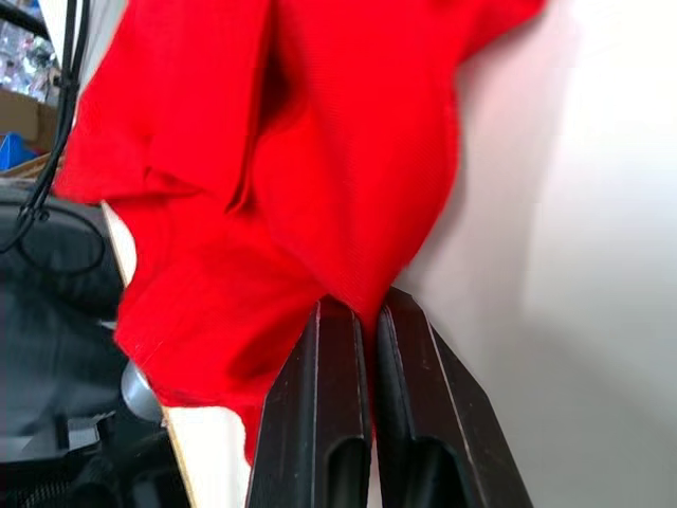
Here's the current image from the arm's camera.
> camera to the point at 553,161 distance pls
81 millimetres.
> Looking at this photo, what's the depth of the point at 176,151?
131 millimetres.
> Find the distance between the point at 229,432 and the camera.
136 millimetres.
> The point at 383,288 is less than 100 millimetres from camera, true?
Yes.
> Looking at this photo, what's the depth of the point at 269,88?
110 millimetres.
